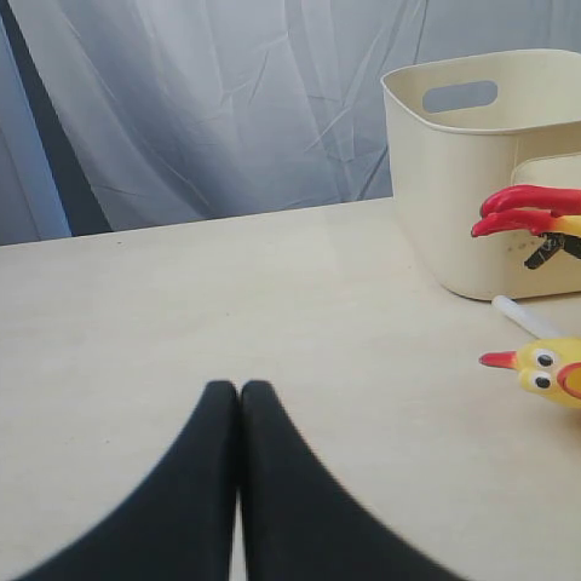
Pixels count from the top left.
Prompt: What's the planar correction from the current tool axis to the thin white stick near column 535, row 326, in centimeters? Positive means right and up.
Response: [21.6, -12.3]

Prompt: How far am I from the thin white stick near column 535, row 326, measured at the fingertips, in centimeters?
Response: 38.3

